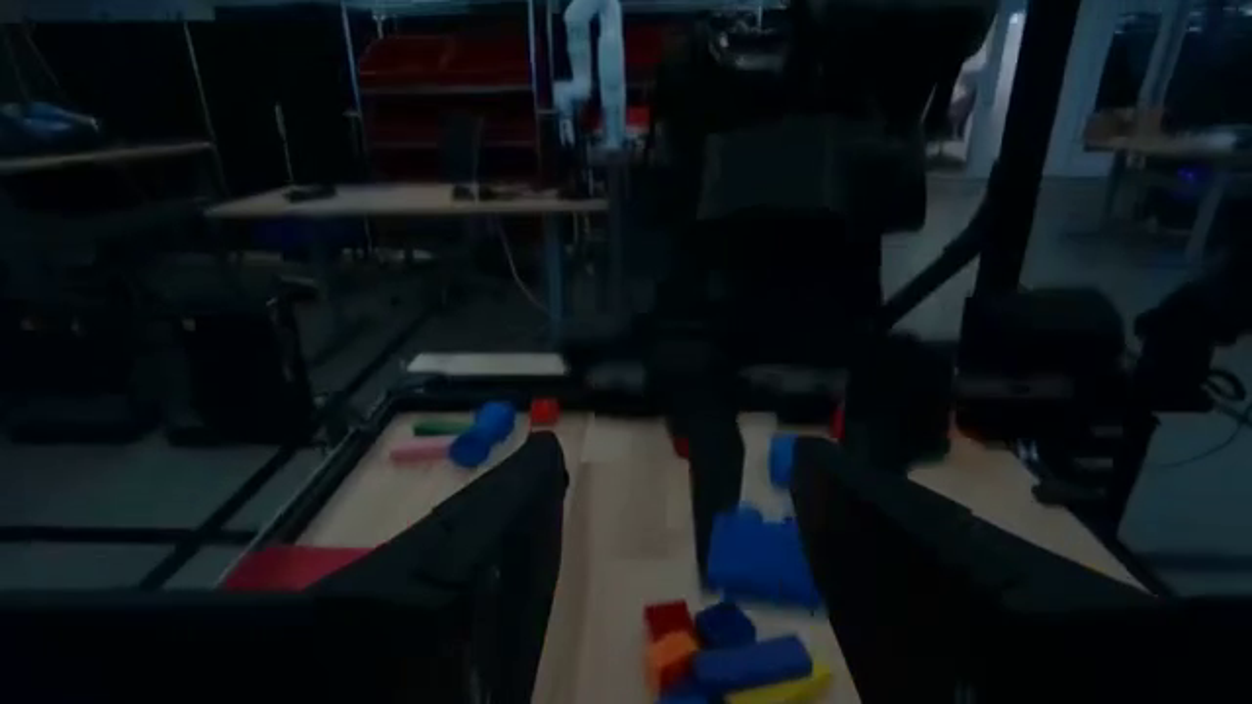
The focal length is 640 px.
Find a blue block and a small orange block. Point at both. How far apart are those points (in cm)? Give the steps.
Blue block: pixel (771, 661), depth ≈ 41.6 cm
Small orange block: pixel (671, 654), depth ≈ 42.1 cm
Offset in the image plane ≈ 6.6 cm
Depth offset = 42.1 − 41.6 = 0.5 cm
Straight-line distance = √(offset in the image plane² + depth offset²) = √(6.6² + 0.5²) = 6.6 cm
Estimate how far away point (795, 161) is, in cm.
20.4
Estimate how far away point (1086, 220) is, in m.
4.47
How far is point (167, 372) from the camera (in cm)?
237.1
